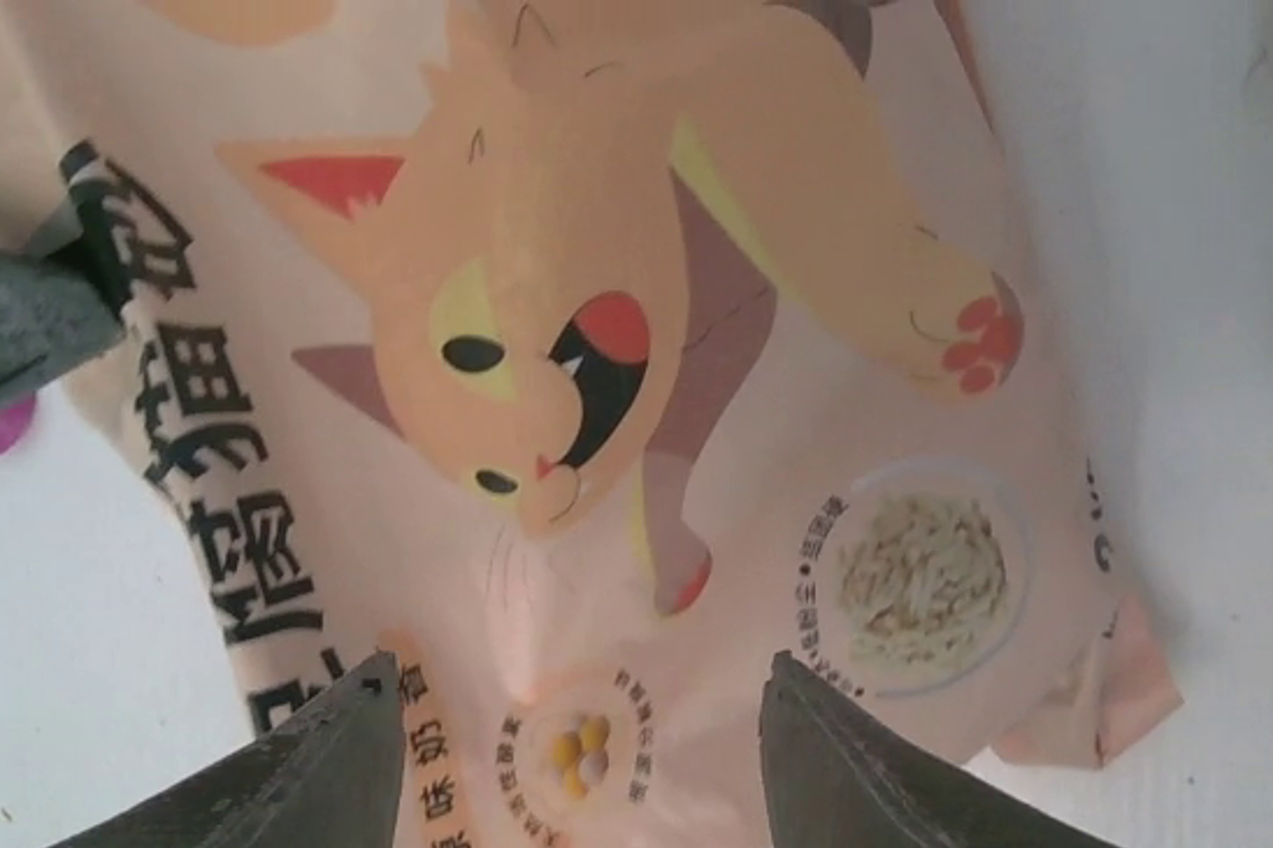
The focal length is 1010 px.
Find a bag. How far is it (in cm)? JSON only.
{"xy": [581, 393], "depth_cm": 18.2}
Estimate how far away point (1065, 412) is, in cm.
20.8
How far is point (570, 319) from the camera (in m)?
0.179
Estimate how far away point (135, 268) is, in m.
0.164
